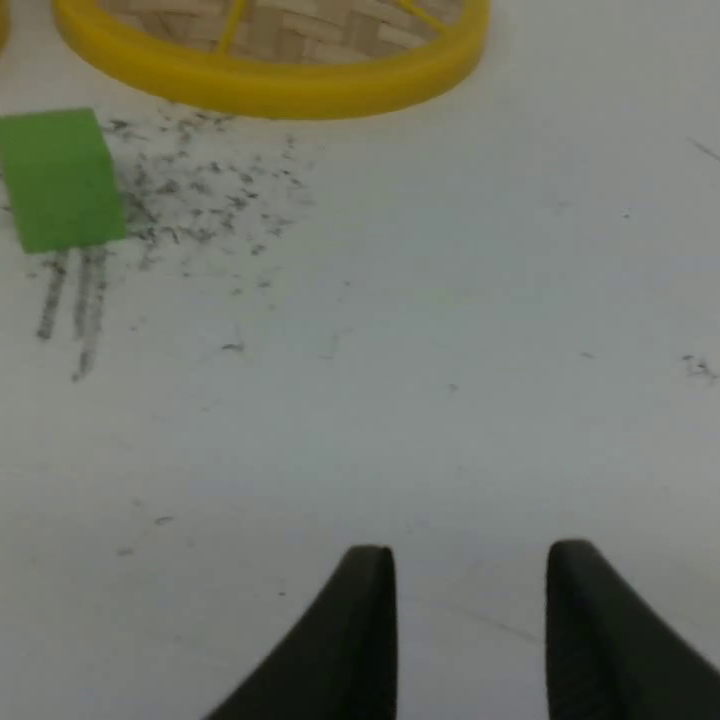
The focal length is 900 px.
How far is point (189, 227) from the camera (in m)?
0.34
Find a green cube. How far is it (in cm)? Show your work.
Position in the image: (51, 148)
Endpoints: (44, 112), (74, 246)
Apparent size = √((74 - 44)² + (246 - 112)²) = 137 px
True size ≈ 4.7 cm
Depth = focal length · true size / apparent size = 900 · 4.7 / 137 = 30.9 cm
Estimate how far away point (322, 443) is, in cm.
27.6
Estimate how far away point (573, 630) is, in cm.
9.8
